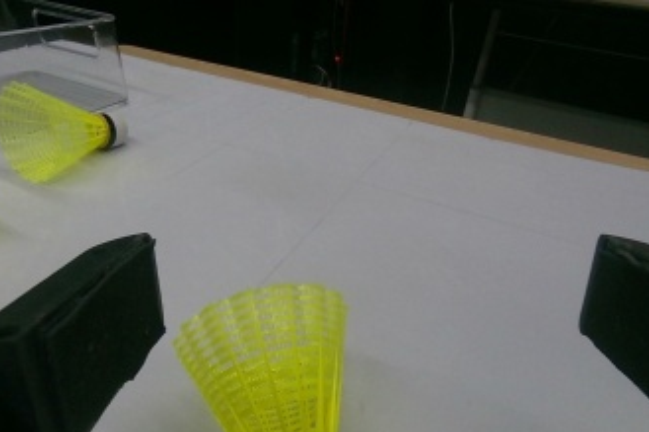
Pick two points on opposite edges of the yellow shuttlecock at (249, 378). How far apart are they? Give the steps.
True size ≈ 4.8 cm
Edge pixels: (194, 378), (340, 378)
Size in the image = 340 - 194 = 146 px
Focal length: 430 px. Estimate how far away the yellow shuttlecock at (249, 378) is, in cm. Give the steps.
Depth = focal length * true size / size in the image = 430 * 4.8 / 146 = 14.1 cm
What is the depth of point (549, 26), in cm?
134.5
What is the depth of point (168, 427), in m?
0.16
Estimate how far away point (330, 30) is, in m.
1.63
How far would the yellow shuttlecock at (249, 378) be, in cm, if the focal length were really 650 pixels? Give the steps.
Depth = focal length * true size / size in the image = 650 * 4.8 / 146 = 21.4 cm
